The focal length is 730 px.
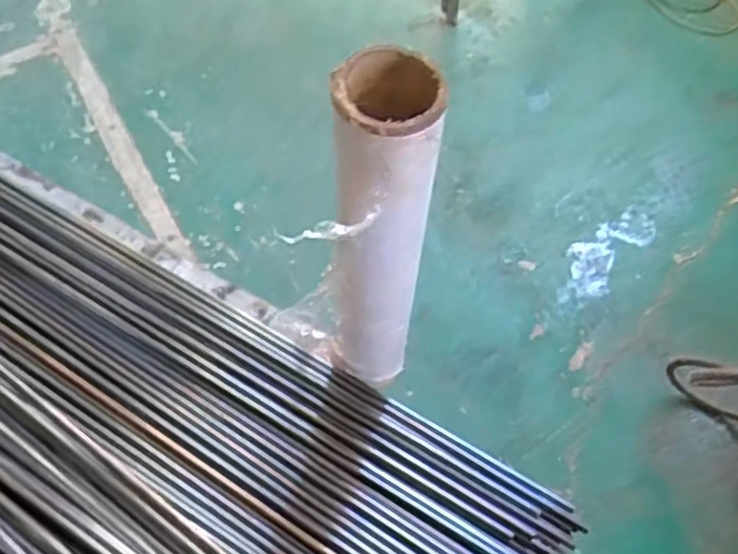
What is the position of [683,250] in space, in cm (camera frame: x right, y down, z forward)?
(74.9, -6.3, 173.1)

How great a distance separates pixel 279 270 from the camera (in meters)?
1.667

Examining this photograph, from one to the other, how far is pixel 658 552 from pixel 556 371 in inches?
15.79

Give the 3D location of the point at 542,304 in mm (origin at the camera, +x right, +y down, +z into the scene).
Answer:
(398, 63, 1662)

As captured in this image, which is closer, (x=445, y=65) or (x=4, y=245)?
(x=4, y=245)

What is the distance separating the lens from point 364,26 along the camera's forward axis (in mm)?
2016

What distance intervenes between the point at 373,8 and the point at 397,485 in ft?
5.101

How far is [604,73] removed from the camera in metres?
2.027

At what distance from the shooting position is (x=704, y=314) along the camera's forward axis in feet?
5.442

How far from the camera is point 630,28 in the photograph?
83.93 inches

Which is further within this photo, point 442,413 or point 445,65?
point 445,65

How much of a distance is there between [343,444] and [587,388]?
0.806 meters

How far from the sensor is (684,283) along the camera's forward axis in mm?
1694

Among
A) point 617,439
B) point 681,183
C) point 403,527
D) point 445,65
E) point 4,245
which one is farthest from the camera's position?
point 445,65

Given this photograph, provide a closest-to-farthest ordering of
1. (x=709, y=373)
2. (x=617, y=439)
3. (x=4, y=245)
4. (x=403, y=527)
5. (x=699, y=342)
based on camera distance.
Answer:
(x=403, y=527), (x=4, y=245), (x=709, y=373), (x=617, y=439), (x=699, y=342)

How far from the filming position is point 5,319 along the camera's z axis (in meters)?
1.001

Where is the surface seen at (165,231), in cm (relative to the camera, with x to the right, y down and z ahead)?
(-48.5, -10.8, 172.8)

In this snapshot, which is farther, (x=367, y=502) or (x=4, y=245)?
(x=4, y=245)

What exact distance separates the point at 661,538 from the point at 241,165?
126.2 cm

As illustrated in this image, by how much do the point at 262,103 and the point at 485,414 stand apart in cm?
100.2

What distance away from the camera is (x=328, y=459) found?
93.3cm

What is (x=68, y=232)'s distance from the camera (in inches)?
42.13

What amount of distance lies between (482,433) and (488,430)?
0.016 meters
